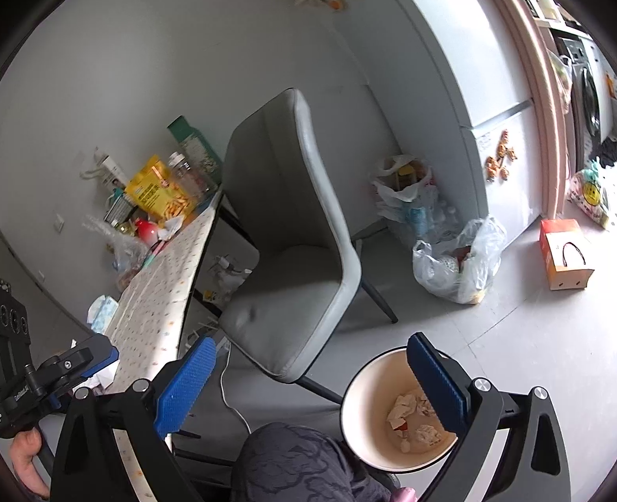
distance camera the scraps at pixel column 413, row 413
Reply in plain English. Roughly 0.465 metres.
Depth-wise, which is further back, the spot at pixel column 307, row 347 or the spot at pixel column 414, row 300? Reply in plain English. The spot at pixel column 414, row 300, by depth.
The spot at pixel column 362, row 64: how much farther than the spot at pixel column 342, row 297? Reply in plain English. The spot at pixel column 362, row 64 sits 0.148 metres further back.
i need the depth for the spot at pixel column 190, row 286
Reply in plain English. 0.370 metres, roughly.
